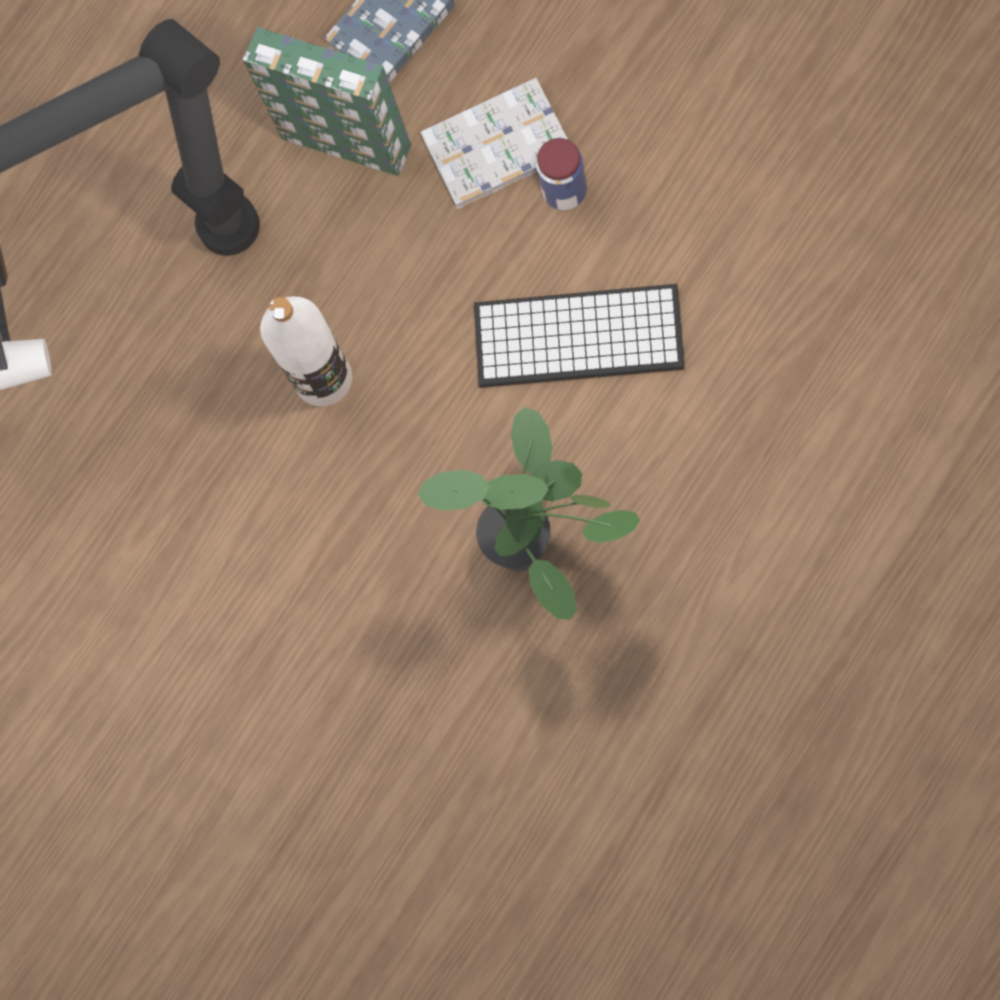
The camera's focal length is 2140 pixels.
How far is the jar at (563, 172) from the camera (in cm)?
309.1
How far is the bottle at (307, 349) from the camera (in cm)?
298.2
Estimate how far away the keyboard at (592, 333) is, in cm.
313.2
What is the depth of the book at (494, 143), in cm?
325.2
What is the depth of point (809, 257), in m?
3.15
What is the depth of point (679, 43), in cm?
325.2
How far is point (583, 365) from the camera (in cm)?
312.2
